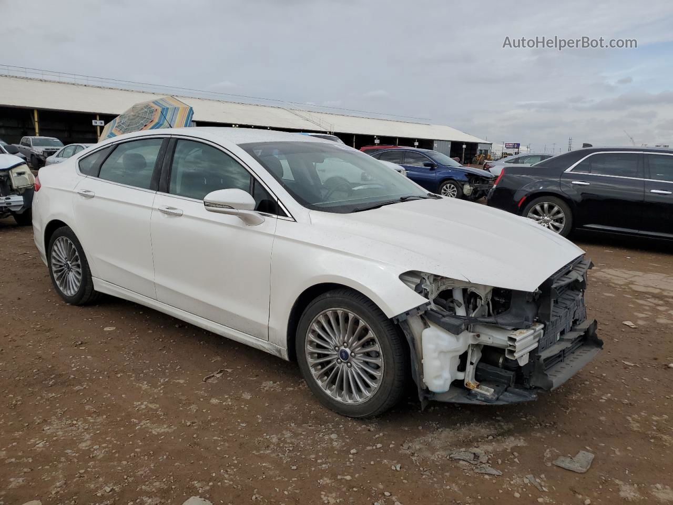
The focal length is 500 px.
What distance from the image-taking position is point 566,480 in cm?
242

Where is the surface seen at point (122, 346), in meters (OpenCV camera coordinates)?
(-1.68, 0.74, 3.94)

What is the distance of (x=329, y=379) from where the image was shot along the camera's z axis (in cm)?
298

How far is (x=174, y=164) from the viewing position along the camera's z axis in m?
3.79

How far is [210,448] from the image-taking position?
266 centimetres

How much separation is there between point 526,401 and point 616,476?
0.54m

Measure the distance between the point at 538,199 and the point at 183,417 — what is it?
22.4ft

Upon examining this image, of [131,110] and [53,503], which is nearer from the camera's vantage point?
[53,503]

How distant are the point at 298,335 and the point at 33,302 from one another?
10.8 feet

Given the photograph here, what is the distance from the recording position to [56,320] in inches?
175

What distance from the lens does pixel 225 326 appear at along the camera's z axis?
3.42m

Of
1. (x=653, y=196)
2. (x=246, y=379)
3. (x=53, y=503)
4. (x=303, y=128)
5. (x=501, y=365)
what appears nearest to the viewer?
(x=53, y=503)

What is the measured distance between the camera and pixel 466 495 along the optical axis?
232 centimetres

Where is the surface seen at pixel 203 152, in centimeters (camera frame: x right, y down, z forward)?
(-97, -73, 364)

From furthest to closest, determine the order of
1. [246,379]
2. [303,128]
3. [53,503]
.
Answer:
[303,128], [246,379], [53,503]

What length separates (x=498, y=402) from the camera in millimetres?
2578

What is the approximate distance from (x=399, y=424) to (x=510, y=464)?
0.63 metres

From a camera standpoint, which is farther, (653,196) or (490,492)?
(653,196)

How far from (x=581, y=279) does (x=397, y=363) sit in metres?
1.38

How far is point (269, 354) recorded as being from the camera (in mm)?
3721

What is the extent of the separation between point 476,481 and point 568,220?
20.6 feet

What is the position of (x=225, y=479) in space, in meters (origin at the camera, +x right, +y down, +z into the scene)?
(-0.54, 1.09, 2.41)

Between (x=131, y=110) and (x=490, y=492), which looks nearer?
(x=490, y=492)
